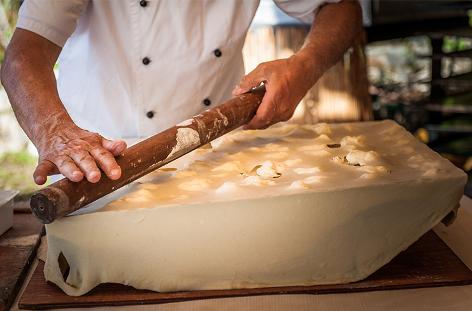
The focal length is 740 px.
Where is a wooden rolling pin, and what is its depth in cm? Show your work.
Position in the image: (148, 156)
Edges: (34, 213), (265, 91)
Size in the image = sqrt((265 - 34)^2 + (213 - 91)^2) = 261 px
Physical size ≈ 33.0 cm
Distance from the camera = focal length * physical size / size in the image = 740 * 33.0 / 261 = 93.6 cm
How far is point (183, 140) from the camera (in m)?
0.961
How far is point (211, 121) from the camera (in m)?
1.005
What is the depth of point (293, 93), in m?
1.145
